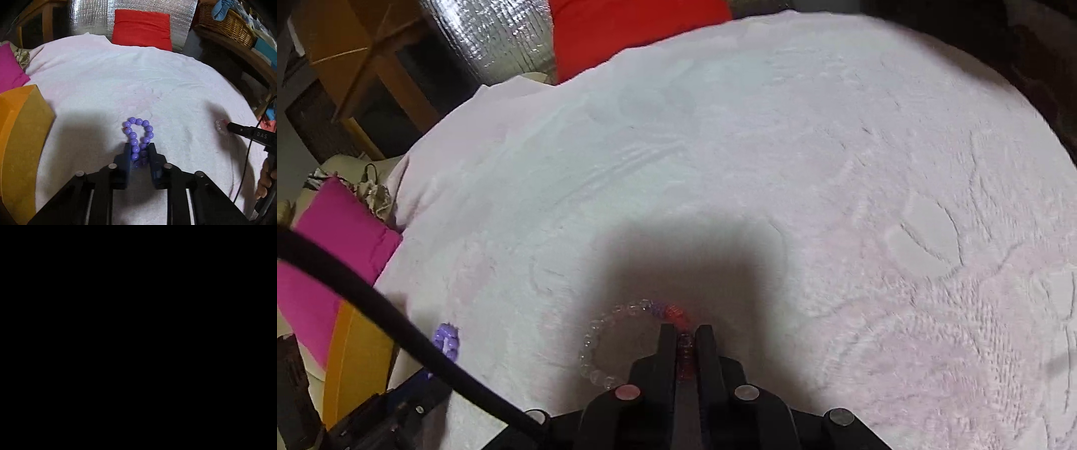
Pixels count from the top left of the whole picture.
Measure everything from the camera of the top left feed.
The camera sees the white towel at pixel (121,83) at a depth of 200 mm.
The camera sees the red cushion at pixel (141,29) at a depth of 496 mm.
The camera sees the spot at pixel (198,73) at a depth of 322 mm.
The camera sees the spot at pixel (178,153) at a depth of 124 mm.
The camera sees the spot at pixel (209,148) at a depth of 132 mm.
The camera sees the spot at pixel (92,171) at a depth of 100 mm.
